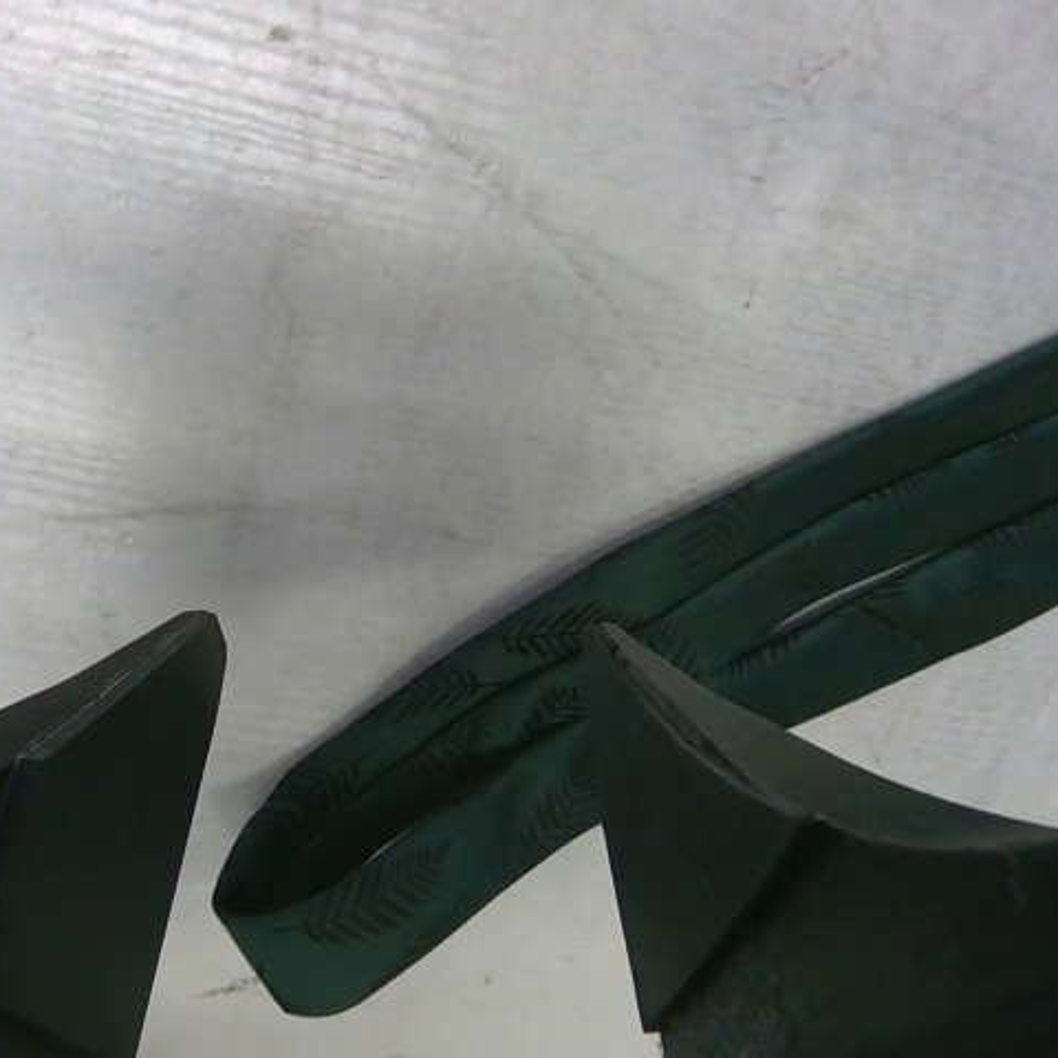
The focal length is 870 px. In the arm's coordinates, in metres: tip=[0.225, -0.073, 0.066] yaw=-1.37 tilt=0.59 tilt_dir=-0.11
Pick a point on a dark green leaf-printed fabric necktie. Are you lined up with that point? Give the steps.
Dark green leaf-printed fabric necktie: at (933, 527)
Going straight down, the gripper lands at: (361, 540)
Gap right in the image ~ 0.149 m
Gap up in the image ~ -0.004 m
Image right, in the arm's axes = (cos(yaw), sin(yaw)) = (cos(-1.37), sin(-1.37)) = (0.199, -0.980)
Image up, in the arm's axes = (-sin(yaw), cos(yaw)) = (0.980, 0.199)
Move = gap right * image right + gap up * image up = 0.149 * (0.199, -0.980) + (-0.004) * (0.980, 0.199) = (0.026, -0.147) m
Goal = tip + move = (0.225, -0.073) + (0.026, -0.147) = (0.251, -0.220) m
Distance to move = sqrt(0.026**2 + (-0.147)**2) = 0.149 m
Lined up (within 0.02 m)? 0.149 >= 0.02, so no
